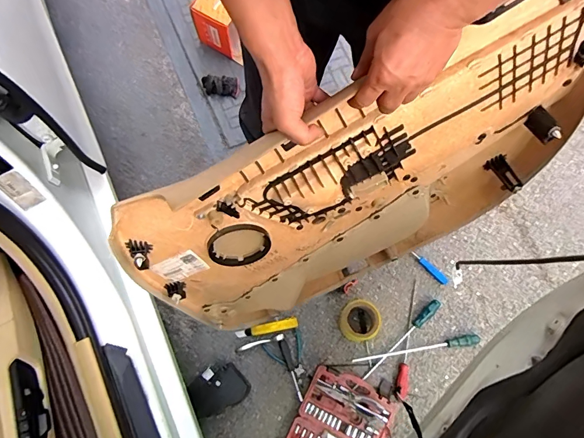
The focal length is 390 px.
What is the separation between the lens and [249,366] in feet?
3.720

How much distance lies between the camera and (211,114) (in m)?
1.326

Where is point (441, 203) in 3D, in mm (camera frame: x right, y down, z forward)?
(324, -35, 876)

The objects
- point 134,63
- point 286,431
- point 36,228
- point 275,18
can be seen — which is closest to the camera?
point 275,18

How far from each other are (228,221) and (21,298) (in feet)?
1.577

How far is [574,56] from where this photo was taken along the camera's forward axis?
21.82 inches

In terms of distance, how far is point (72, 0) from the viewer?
1.447m

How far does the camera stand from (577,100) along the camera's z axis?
64.3 cm

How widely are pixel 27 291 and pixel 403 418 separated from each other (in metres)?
1.021

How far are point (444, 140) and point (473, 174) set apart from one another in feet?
1.025

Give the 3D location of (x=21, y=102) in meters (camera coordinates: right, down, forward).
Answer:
(-0.484, -0.209, 0.675)

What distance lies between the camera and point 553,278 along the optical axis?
1246mm

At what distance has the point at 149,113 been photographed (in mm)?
1288

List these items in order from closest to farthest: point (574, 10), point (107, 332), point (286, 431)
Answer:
point (574, 10), point (107, 332), point (286, 431)

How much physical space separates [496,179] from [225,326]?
2.200 feet

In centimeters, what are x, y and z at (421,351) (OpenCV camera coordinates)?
(38.0, 39.2, 119.1)

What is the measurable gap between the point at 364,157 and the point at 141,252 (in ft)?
1.232

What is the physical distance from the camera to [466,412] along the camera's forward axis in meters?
0.712

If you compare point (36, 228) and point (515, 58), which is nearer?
point (515, 58)

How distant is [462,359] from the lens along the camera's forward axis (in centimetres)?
119.7

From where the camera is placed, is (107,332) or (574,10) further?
(107,332)

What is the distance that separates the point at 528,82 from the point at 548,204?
36.41 inches

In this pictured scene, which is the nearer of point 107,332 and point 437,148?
point 437,148
